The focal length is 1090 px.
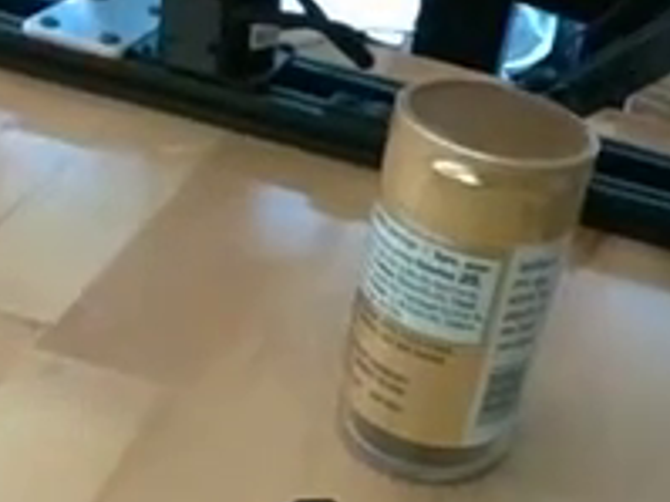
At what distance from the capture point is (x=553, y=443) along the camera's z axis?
0.367 m

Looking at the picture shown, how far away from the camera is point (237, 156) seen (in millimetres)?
519

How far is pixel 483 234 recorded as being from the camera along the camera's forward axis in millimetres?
288

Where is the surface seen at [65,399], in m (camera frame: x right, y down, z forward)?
(-0.082, 0.047, 0.348)

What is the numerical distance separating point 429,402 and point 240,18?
279 millimetres

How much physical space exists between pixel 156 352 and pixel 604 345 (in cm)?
17.6

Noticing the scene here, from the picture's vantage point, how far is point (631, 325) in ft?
1.465

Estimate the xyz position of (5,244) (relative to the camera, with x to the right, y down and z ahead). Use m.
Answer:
(-0.119, -0.001, 0.421)

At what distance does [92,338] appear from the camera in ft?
1.237

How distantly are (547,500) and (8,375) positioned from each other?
17.4 cm

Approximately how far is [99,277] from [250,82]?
0.173 m

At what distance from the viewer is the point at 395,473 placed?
13.30 inches

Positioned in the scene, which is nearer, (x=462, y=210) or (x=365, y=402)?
(x=462, y=210)

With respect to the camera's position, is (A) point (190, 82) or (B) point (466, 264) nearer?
(B) point (466, 264)

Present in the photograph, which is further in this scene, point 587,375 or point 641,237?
point 641,237

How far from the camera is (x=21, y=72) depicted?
0.554m

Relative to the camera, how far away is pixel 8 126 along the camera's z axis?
0.505 meters

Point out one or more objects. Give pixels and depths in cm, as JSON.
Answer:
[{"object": "tan-lidded jar", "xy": [462, 281], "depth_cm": 29.5}]
